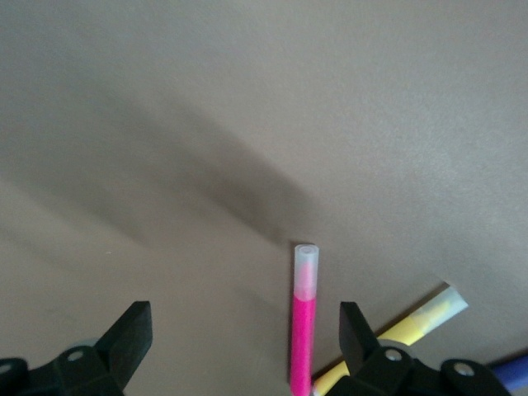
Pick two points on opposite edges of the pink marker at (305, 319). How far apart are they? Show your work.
Actual size ≈ 1.6 cm
Endpoints: (291, 319), (314, 320)
Size in pixels = √((314 − 291)² + (320 − 319)²) = 23 px
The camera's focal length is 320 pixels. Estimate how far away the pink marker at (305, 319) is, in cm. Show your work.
Depth = focal length × actual size ÷ size in pixels = 320 × 1.6 ÷ 23 = 22.3 cm
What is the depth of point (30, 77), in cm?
18.6
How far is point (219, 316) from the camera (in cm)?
23.6
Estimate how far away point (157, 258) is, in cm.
22.2
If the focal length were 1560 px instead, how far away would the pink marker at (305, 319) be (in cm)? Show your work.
Depth = focal length × actual size ÷ size in pixels = 1560 × 1.6 ÷ 23 = 108.5 cm
